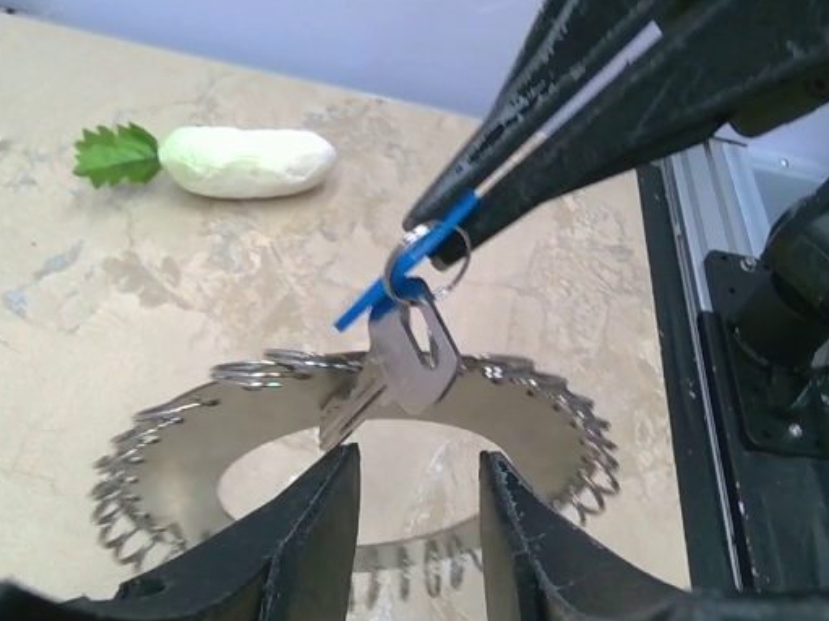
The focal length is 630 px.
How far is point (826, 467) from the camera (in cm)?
44.4
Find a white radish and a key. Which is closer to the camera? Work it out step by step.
White radish: pixel (236, 164), depth ≈ 46.5 cm
Key: pixel (437, 368), depth ≈ 13.2 cm
Compare the depths: 13.2 < 46.5
Closer: key
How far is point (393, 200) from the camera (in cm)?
53.6
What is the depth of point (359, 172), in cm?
55.0
